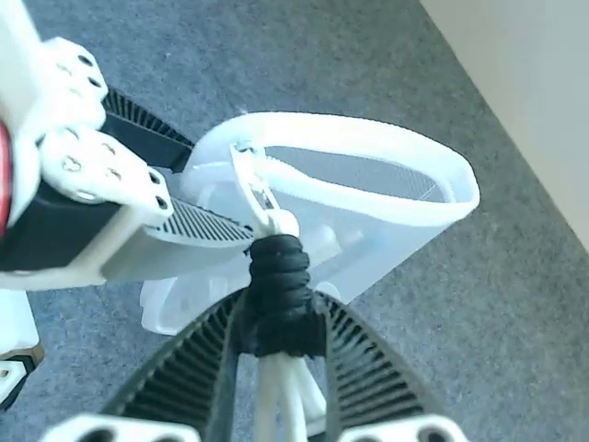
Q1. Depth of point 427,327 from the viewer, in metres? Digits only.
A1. 0.384

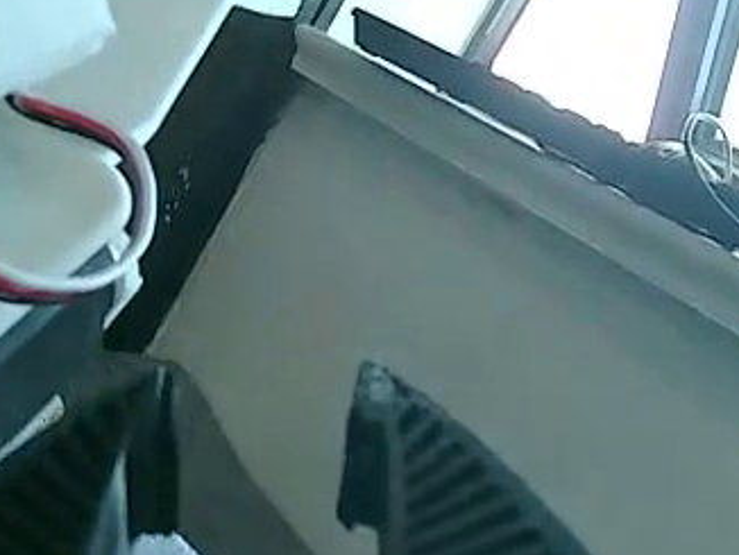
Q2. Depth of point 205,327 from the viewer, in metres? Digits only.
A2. 0.724

